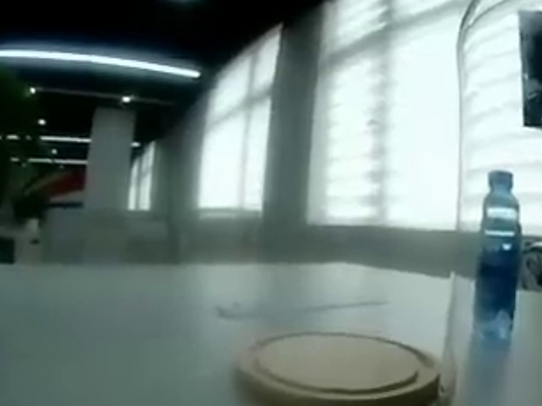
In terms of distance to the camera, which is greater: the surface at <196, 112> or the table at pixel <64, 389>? the surface at <196, 112>
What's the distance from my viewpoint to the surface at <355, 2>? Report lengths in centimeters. about 233.4 cm
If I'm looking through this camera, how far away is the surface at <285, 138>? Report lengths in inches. about 110.9 in
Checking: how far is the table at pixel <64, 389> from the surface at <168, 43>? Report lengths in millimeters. about 4098 mm
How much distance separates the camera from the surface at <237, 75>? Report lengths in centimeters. about 389.0 cm
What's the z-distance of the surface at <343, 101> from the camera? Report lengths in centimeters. about 229.3 cm
